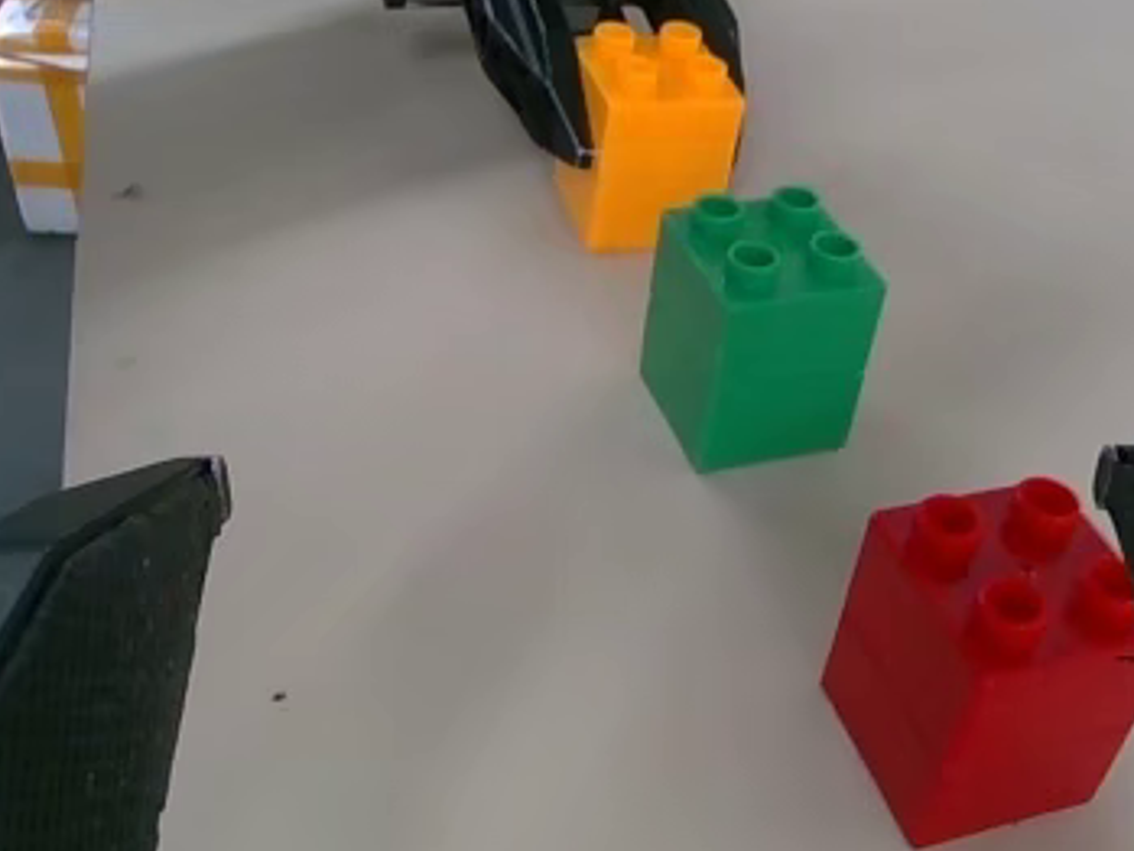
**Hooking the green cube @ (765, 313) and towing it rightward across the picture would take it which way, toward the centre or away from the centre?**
away from the centre

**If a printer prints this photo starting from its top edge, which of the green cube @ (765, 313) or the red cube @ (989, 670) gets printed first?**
the green cube

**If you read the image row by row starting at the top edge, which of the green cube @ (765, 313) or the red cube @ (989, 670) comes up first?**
the green cube

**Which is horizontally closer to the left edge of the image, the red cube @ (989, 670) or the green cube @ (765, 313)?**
the green cube

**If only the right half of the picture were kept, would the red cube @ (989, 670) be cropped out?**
no

